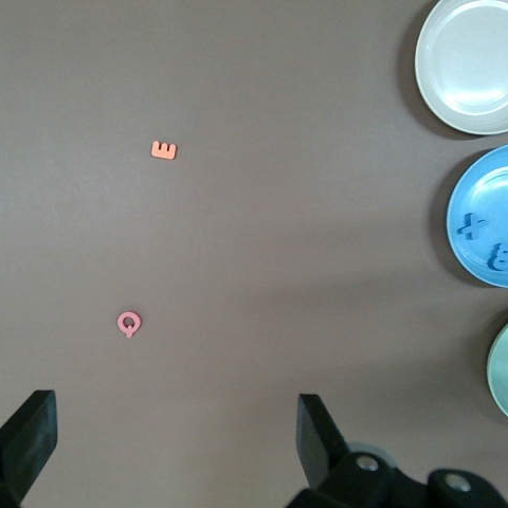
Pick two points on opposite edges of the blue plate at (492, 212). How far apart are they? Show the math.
Actual span ≈ 18.3 cm
Edges: (492, 150), (492, 284)
Span in the image = 284 - 150 = 134 px
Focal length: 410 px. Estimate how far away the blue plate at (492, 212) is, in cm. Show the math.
Depth = focal length × actual span / span in the image = 410 × 18.3 / 134 = 56.0 cm
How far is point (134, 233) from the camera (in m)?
0.591
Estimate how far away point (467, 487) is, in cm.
9.3
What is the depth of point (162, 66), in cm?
55.9
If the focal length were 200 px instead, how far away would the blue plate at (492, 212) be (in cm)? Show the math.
Depth = focal length × actual span / span in the image = 200 × 18.3 / 134 = 27.3 cm
